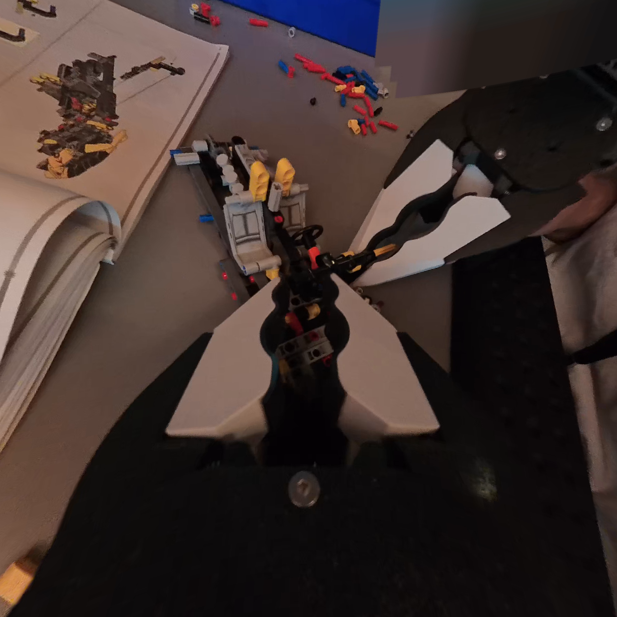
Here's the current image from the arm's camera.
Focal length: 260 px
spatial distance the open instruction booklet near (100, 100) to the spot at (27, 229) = 0.163 m
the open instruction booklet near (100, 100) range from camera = 0.203 m
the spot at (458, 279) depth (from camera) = 0.232 m
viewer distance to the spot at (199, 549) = 0.042 m
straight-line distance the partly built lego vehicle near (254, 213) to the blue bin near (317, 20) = 0.360 m
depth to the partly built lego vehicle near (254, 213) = 0.158 m
